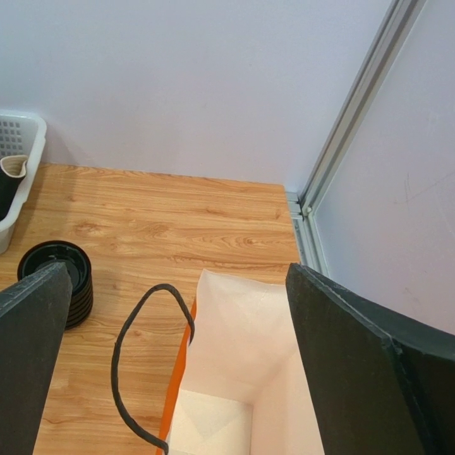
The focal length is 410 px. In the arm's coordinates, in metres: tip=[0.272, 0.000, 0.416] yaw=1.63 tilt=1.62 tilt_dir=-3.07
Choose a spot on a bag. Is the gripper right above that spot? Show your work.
Bag: pixel (237, 408)
Where the gripper would land: below the picture
Gap right in the picture ≈ 0.123 m
Gap up in the picture ≈ 0.091 m
Picture right, in the arm's axes = (cos(yaw), sin(yaw)) = (cos(1.63), sin(1.63)) = (-0.059, 0.998)
Picture up, in the arm's axes = (-sin(yaw), cos(yaw)) = (-0.998, -0.059)
Move = gap right × picture right + gap up × picture up = 0.123 × (-0.059, 0.998) + 0.091 × (-0.998, -0.059) = (-0.098, 0.117) m
Target = tip + move = (0.272, 0.000) + (-0.098, 0.117) = (0.174, 0.117) m
Distance to move = √((-0.098)² + 0.117²) = 0.153 m
Lined up (within 0.02 m)? 0.153 ≥ 0.02, so no
